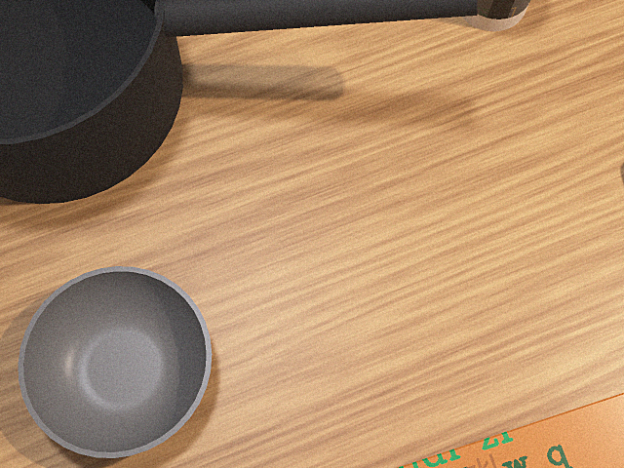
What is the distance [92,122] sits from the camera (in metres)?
0.456

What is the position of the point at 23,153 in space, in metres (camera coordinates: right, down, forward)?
(-0.152, -0.042, 0.458)

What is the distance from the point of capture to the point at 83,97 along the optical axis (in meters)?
0.554

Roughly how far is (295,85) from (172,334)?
0.180 m

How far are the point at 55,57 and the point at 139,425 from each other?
0.245 meters

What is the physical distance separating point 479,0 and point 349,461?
11.63 inches

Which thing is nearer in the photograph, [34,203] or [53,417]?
[53,417]

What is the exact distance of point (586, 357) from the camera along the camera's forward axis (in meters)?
0.510

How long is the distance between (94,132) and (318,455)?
8.58 inches

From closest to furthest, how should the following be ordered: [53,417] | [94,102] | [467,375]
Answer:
[53,417] → [467,375] → [94,102]

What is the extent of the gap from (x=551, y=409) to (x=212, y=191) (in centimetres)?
24.0

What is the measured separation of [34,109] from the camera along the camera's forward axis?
1.806 feet

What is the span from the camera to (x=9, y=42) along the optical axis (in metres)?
0.565

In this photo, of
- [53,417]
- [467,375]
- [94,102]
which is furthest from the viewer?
[94,102]

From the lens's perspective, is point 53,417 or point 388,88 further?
point 388,88

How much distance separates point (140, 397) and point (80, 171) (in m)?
0.134

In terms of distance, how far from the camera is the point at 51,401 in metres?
0.482

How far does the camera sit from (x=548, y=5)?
0.584 m

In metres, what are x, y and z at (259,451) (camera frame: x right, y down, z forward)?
(-0.029, 0.123, 0.491)

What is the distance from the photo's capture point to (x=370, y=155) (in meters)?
0.548

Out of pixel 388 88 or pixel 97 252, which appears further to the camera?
pixel 388 88

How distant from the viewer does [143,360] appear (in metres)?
0.502

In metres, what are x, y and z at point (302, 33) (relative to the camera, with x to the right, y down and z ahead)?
(-0.006, -0.132, 0.575)
